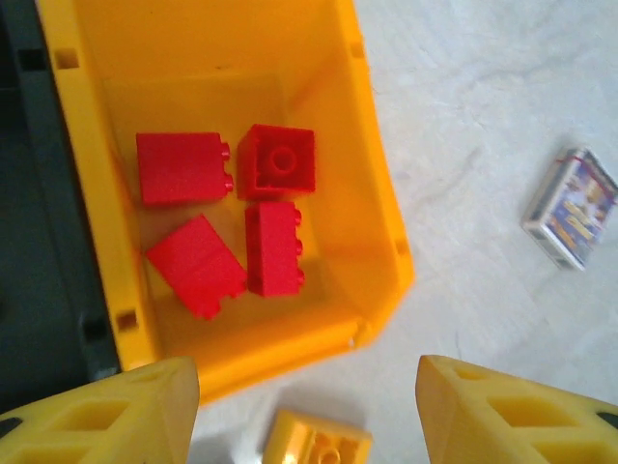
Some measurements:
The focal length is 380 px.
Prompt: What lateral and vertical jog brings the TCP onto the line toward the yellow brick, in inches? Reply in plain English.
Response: Needs 0.3 in right and 4.9 in down to point at the yellow brick.

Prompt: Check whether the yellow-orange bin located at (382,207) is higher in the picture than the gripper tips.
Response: Yes.

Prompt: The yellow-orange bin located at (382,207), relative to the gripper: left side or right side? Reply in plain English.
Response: Hmm, right.

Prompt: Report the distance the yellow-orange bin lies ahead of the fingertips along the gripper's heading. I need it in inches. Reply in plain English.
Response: Looks like 3.6 in.

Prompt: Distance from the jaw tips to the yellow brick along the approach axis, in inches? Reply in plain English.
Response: Close to 2.8 in.

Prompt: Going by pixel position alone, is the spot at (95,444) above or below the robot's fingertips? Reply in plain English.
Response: The spot at (95,444) appears below the robot's fingertips in the photo.

